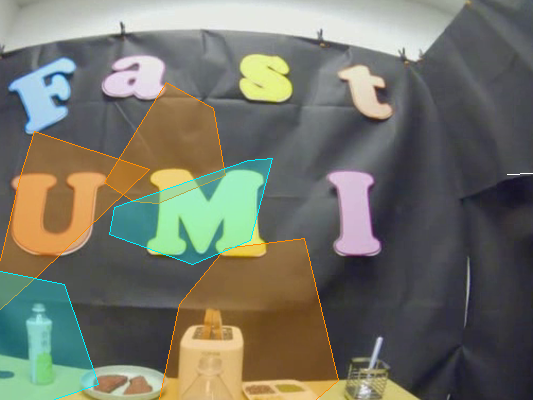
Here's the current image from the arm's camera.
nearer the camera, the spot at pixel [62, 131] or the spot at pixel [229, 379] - The spot at pixel [229, 379]
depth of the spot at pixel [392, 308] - 96.7 centimetres
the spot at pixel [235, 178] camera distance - 98.9 centimetres
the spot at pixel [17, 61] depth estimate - 98.3 centimetres
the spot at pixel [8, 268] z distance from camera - 75.5 centimetres
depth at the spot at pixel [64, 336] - 73.9 centimetres
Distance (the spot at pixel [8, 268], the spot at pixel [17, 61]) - 94.5 centimetres
